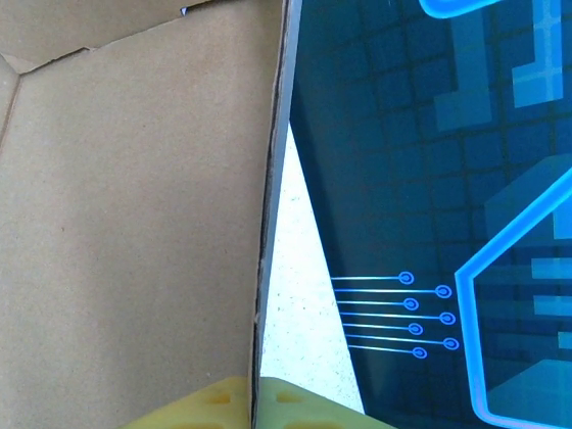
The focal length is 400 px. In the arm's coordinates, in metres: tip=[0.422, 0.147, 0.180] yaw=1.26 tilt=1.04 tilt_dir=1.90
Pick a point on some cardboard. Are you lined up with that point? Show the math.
Cardboard: at (103, 278)
Spot straight below the gripper: (43, 354)
Gap right in the picture ~ 0.010 m
Gap up in the picture ~ 0.028 m
Picture right, in the arm's axes = (cos(yaw), sin(yaw)) = (cos(1.26), sin(1.26)) = (0.306, 0.952)
Picture up, in the arm's axes = (-sin(yaw), cos(yaw)) = (-0.952, 0.306)
Move = gap right * picture right + gap up * picture up = 0.010 * (0.306, 0.952) + 0.028 * (-0.952, 0.306) = (-0.024, 0.018) m
Goal = tip + move = (0.422, 0.147) + (-0.024, 0.018) = (0.398, 0.165) m
Distance to move = sqrt((-0.024)**2 + 0.018**2) = 0.030 m
Lined up (within 0.02 m)? 0.030 >= 0.02, so no
